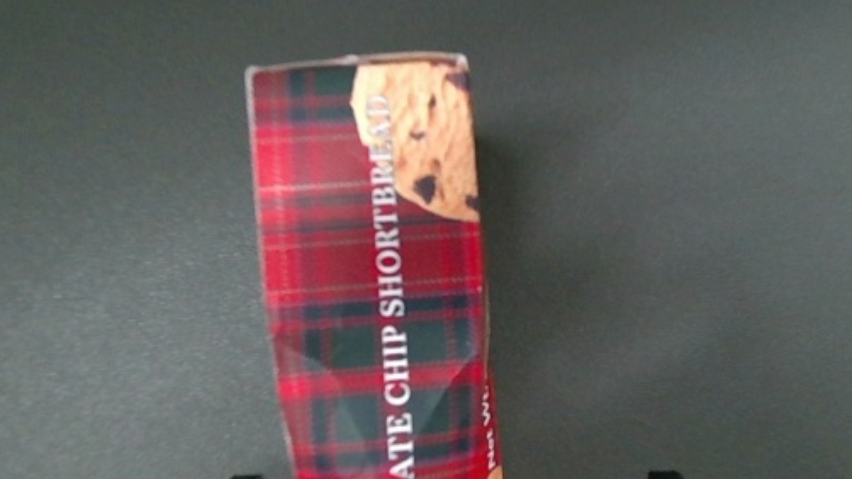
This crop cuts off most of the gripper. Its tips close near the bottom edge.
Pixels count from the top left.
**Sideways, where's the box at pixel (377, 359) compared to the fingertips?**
left by 11 mm

